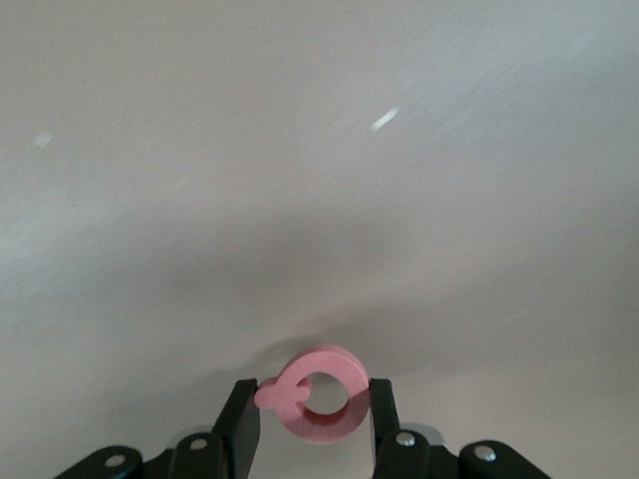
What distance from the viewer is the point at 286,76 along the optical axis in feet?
0.579

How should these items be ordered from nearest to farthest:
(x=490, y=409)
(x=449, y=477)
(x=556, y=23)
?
(x=449, y=477) → (x=556, y=23) → (x=490, y=409)

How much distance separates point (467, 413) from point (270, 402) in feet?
0.314

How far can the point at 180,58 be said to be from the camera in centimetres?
17.7

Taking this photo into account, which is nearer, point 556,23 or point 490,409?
point 556,23

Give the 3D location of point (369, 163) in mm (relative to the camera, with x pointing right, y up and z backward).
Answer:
(20, 31, -180)

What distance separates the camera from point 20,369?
7.62 inches

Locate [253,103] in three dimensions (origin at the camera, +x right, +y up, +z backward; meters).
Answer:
(-0.026, 0.054, -0.178)

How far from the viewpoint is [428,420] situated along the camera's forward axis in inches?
7.58

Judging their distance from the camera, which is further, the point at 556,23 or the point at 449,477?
the point at 556,23

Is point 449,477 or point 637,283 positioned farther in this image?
point 637,283

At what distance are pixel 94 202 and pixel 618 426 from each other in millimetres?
245

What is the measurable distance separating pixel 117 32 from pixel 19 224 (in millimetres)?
86

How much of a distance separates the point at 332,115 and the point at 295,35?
3.4 cm

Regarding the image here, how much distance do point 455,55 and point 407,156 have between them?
4.3cm

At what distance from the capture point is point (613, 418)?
0.622 ft

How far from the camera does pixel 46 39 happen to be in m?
0.177

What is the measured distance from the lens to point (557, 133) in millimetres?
176

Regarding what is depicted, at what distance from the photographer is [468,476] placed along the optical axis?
0.102 meters

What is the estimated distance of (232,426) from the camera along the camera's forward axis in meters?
0.126

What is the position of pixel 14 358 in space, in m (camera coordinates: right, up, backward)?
(-0.128, -0.050, -0.193)

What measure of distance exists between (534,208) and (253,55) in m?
0.129

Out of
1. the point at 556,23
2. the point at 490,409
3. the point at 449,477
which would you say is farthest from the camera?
the point at 490,409
